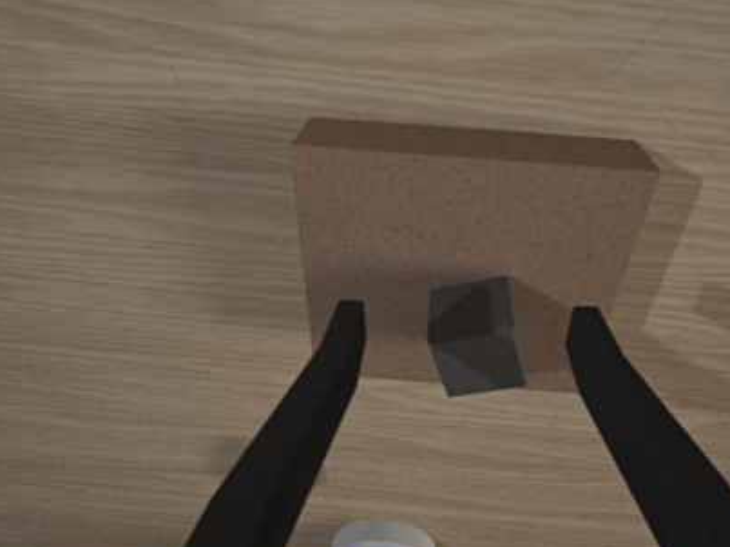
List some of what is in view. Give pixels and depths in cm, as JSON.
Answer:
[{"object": "cube", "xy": [475, 337], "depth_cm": 18.7}, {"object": "box", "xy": [461, 229], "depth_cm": 19.9}]

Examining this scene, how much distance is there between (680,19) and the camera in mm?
170

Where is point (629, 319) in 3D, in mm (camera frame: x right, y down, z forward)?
(148, 26, 256)

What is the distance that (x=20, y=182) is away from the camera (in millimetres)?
263

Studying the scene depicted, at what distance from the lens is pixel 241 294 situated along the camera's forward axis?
0.286m

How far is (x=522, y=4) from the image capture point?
0.177m

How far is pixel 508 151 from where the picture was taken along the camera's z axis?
187 millimetres

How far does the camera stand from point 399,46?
194 mm

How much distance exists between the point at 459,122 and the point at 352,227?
0.066 meters

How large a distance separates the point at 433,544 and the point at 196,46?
41.7cm

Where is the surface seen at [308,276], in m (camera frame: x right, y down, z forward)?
(-0.024, 0.001, 0.226)

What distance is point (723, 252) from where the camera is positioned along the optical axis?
0.733ft

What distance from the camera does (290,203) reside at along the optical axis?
0.807 ft
